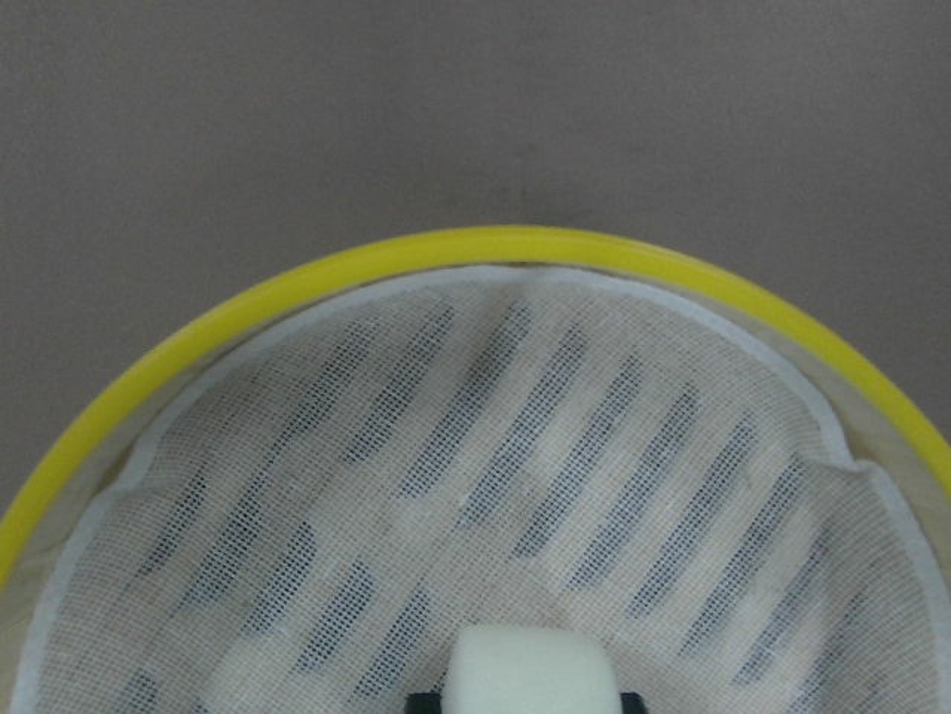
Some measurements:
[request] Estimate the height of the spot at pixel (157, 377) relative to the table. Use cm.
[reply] 6.3 cm
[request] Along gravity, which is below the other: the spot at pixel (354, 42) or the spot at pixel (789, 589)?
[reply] The spot at pixel (354, 42)
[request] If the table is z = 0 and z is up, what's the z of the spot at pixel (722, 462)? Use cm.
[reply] 2.6 cm
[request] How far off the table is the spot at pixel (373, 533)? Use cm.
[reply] 2.6 cm
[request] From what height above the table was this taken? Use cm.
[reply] 19.1 cm
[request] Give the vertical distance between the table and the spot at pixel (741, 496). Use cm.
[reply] 2.6 cm
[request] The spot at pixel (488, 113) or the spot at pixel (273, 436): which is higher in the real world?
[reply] The spot at pixel (273, 436)
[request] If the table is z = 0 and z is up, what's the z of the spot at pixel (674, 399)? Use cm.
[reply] 2.7 cm
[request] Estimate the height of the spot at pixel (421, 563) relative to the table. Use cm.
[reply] 2.6 cm
